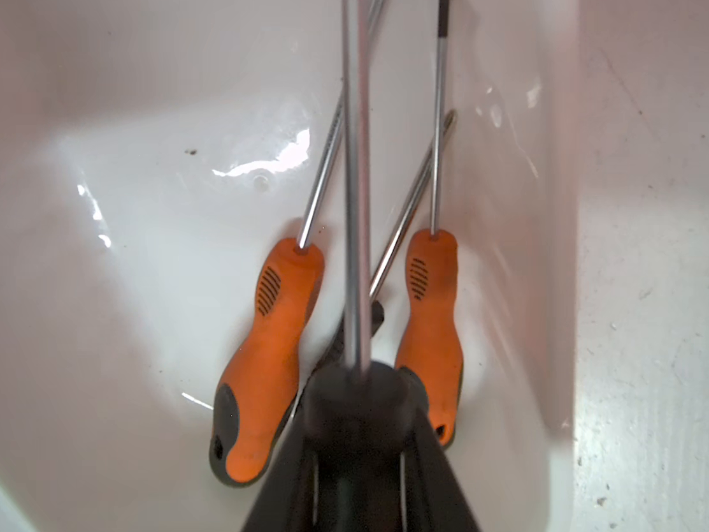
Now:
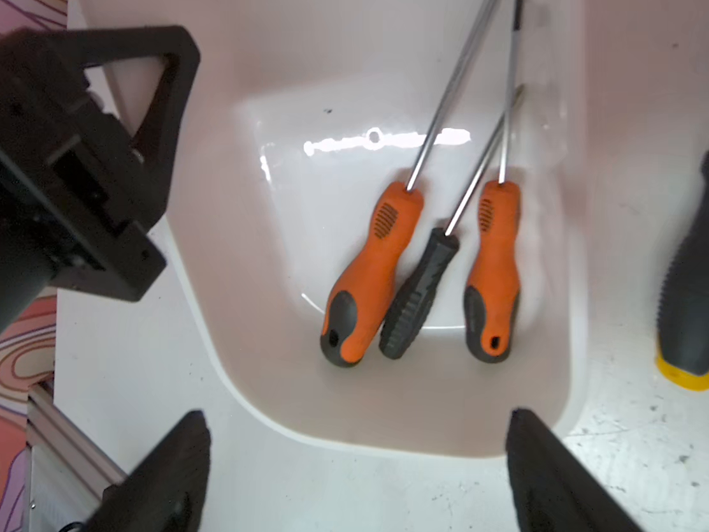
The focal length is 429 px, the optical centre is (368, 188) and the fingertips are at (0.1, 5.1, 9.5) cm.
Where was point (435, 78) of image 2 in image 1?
[329, 96]
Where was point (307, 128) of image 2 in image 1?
[163, 176]
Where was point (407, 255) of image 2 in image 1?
[312, 329]
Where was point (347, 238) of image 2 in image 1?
[235, 311]
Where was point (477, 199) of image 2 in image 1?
[404, 256]
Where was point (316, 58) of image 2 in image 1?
[161, 73]
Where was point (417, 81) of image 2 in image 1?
[311, 103]
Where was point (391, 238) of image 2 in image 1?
[277, 315]
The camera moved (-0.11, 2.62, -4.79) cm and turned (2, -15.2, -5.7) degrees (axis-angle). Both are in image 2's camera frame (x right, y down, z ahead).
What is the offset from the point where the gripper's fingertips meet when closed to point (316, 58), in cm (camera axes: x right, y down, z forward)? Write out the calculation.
Same point in image 1: (161, 73)
Lens distortion: small, but non-square pixels can throw off triangulation
Estimated depth ≈ 21.9 cm
Right of the camera ≈ -2.7 cm
Down from the camera ≈ -6.2 cm
Offset = (right, down, depth) − fingertips = (-2.7, -6.2, 21.9) − (0.1, 5.1, 9.5) = (-2.8, -11.3, 12.4) cm
Between the fingers? no
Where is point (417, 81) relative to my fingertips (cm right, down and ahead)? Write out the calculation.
Same point in image 1: (311, 103)
Lens distortion: small, but non-square pixels can throw off triangulation
Estimated depth ≈ 21.0 cm
Right of the camera ≈ 2.4 cm
Down from the camera ≈ -4.9 cm
Offset = (right, down, depth) − fingertips = (2.4, -4.9, 21.0) − (0.1, 5.1, 9.5) = (2.3, -10.0, 11.5) cm
Between the fingers? no
